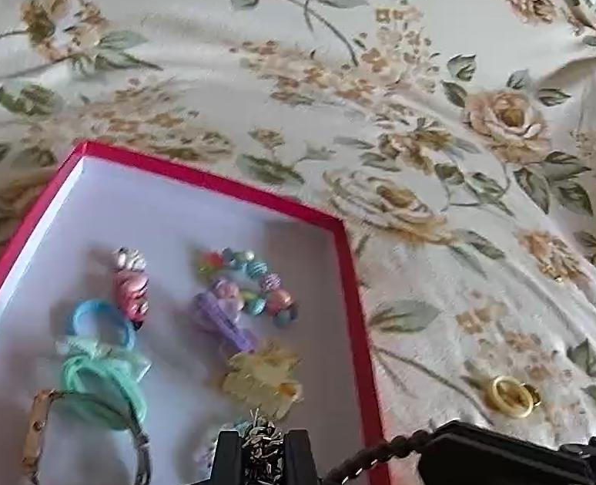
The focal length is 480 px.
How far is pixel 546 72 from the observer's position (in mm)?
797

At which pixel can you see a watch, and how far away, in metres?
(87,461), 0.212 metres

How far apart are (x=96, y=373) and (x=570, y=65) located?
3.189 ft

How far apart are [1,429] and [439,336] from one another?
33.8 centimetres

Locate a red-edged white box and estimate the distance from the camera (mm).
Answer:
(71,199), 348 mm

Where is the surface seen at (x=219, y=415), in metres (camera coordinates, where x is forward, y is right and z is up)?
(0.264, -0.045, -0.100)

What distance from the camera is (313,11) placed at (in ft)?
2.052

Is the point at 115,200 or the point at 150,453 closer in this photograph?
the point at 150,453

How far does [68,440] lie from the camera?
8.51 inches

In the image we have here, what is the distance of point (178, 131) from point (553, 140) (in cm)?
67.5

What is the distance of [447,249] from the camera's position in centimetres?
50.1

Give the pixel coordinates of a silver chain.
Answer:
(262,484)

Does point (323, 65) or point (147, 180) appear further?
point (323, 65)

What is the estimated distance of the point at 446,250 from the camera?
0.499 meters

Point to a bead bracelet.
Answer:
(249, 280)

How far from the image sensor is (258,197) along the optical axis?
403 mm

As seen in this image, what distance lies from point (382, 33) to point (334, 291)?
0.476m

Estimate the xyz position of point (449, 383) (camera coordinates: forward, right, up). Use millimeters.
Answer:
(355, 121, -107)

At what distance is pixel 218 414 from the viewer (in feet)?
0.868

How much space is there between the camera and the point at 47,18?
0.471 meters
